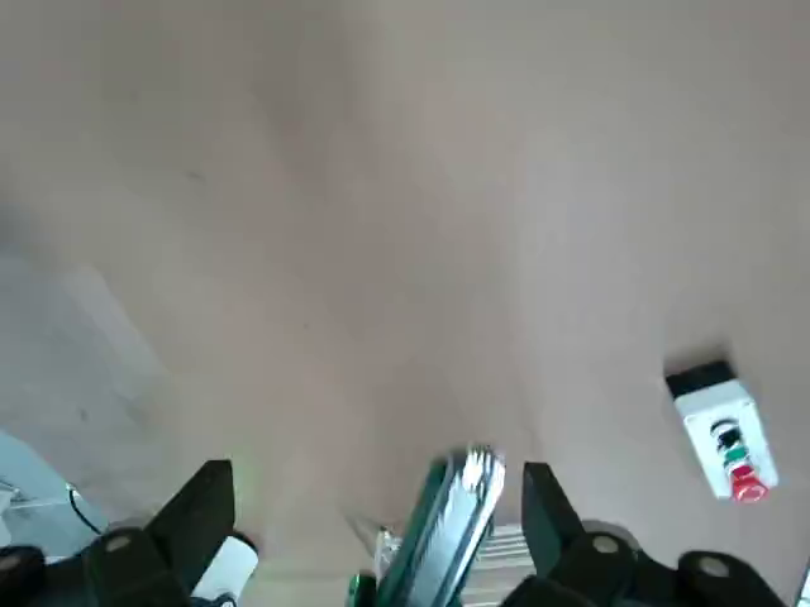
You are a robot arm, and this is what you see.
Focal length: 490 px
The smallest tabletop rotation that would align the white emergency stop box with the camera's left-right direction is 59 degrees.
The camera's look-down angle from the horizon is 57 degrees.
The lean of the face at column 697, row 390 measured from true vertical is 4 degrees.
